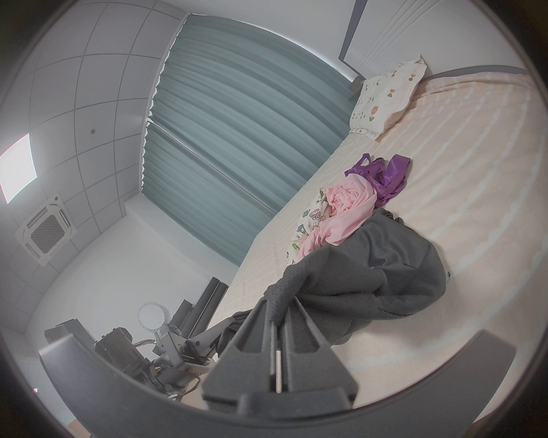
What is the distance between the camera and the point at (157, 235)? about 2.36 m
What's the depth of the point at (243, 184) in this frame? about 1.89 m
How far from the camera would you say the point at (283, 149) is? about 1.53 m
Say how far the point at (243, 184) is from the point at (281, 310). about 1.94 m
